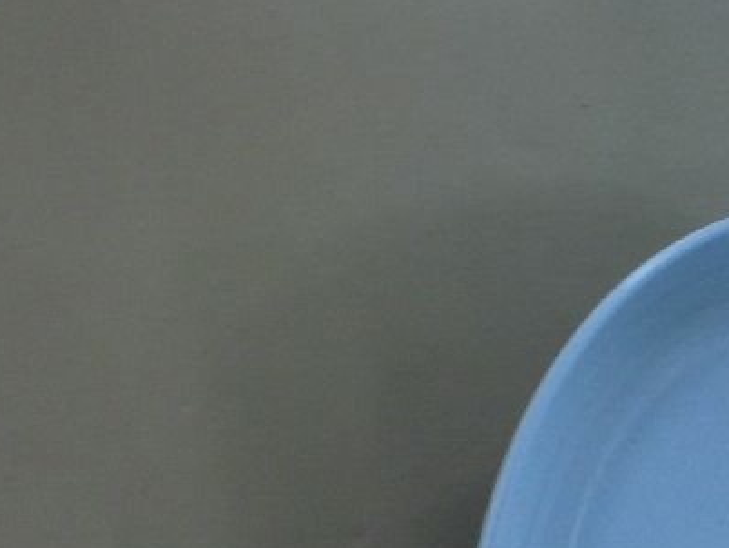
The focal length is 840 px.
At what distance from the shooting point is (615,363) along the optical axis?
0.625ft

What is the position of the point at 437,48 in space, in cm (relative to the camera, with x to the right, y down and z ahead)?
(2.1, -6.5, 24.1)

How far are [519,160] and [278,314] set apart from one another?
0.082 m

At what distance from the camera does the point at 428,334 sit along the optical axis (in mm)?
224

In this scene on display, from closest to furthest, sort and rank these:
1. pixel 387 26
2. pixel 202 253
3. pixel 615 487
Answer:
1. pixel 615 487
2. pixel 202 253
3. pixel 387 26

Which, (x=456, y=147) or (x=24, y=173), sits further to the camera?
(x=456, y=147)

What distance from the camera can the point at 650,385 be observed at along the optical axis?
197 millimetres

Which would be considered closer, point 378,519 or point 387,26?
point 378,519

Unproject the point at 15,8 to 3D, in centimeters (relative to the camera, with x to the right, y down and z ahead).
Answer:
(-9.0, -6.9, 22.0)

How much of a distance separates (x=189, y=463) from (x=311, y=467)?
0.029 metres

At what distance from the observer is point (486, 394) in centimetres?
22.4

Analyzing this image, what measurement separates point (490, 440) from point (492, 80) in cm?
10.2

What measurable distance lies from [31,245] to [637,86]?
176 millimetres

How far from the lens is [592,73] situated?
0.249 m

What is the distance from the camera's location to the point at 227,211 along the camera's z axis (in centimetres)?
22.1

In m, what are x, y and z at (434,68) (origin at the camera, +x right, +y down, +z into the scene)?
(0.020, -0.059, 0.239)

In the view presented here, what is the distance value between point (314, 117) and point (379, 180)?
0.082ft

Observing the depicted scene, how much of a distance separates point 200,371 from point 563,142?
0.395 feet

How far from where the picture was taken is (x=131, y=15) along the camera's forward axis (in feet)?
0.739

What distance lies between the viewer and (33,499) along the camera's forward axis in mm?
201

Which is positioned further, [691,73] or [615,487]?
[691,73]

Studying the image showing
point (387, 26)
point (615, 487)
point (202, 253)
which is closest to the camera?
point (615, 487)

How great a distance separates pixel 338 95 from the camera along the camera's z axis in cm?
23.2
